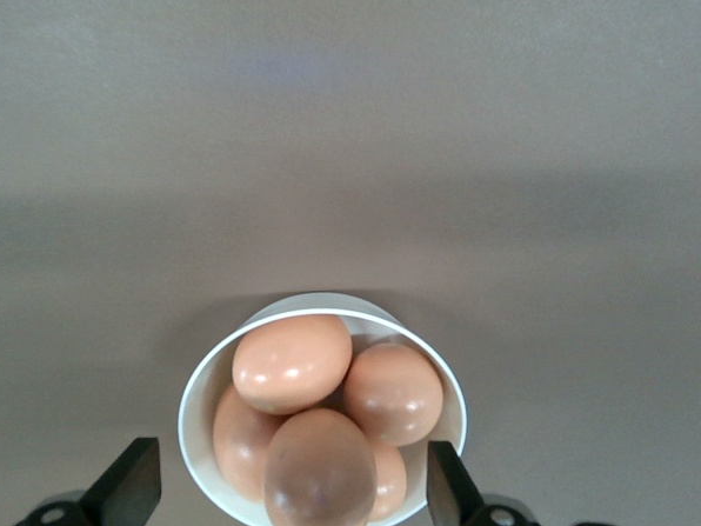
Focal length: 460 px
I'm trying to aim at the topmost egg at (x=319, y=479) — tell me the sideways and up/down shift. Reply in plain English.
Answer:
0.8 centimetres to the right and 0.7 centimetres down in the tool frame.
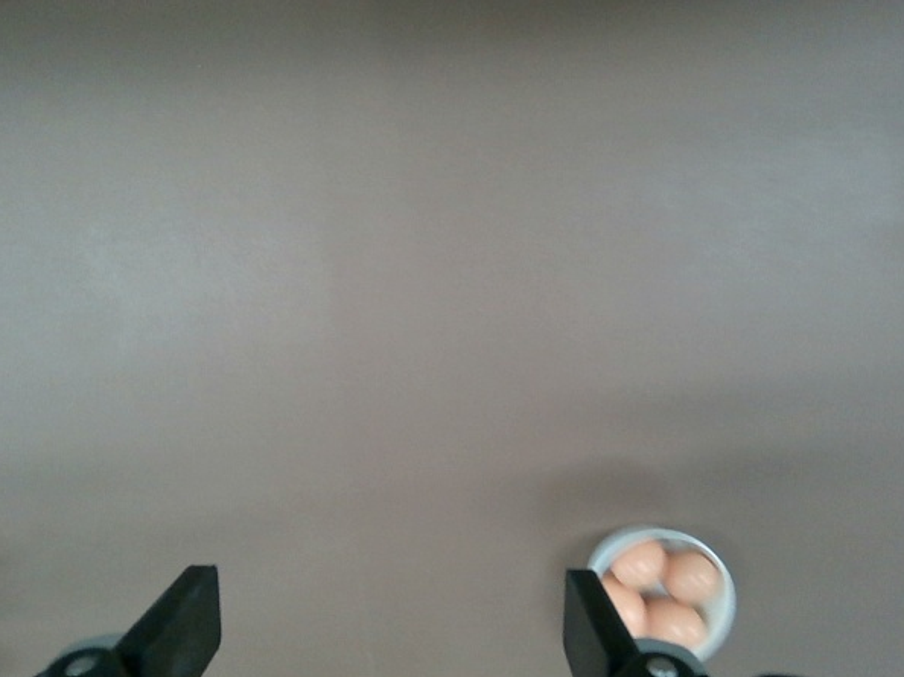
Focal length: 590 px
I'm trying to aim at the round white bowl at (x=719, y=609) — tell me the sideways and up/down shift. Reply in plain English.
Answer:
24.5 centimetres to the right and 17.4 centimetres down in the tool frame.
